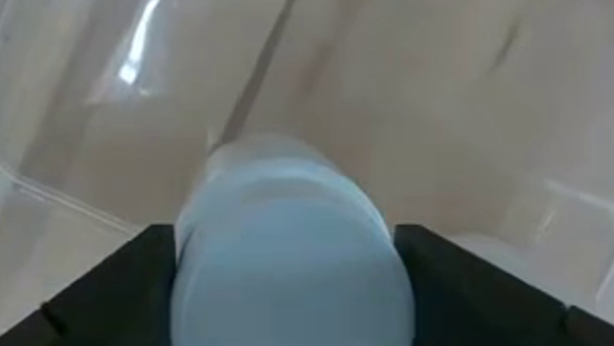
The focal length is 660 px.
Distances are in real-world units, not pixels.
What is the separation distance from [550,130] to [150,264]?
5.04 inches

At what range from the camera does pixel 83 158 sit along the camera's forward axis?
16.6cm

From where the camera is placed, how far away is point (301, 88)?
170mm

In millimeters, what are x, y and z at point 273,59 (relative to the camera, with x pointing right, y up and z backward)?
(-9, 29, -168)

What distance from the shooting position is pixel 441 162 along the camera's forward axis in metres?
0.178

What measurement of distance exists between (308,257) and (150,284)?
2.4cm

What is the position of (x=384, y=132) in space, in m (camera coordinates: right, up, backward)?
(0.020, 0.011, -0.175)

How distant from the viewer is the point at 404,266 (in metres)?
0.100

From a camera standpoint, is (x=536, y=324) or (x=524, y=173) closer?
(x=536, y=324)

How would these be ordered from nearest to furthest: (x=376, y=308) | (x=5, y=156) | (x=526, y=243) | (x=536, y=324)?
(x=536, y=324) → (x=376, y=308) → (x=5, y=156) → (x=526, y=243)

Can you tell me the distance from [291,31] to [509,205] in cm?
7.4

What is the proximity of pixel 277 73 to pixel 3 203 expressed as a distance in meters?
0.079

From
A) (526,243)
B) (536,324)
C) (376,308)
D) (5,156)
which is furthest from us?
(526,243)

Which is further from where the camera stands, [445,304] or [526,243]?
[526,243]

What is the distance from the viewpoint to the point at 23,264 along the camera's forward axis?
16.8 cm

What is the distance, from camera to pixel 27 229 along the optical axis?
0.167m

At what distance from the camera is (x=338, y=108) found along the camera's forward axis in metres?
0.172

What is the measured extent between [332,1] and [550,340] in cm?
11.4

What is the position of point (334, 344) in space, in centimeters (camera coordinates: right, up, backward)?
(0.4, -2.5, -9.8)

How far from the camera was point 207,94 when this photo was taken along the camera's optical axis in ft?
0.549

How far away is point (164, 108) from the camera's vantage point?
0.546 feet

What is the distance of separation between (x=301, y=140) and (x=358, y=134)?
1.5 centimetres

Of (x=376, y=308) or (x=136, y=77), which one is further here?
(x=136, y=77)
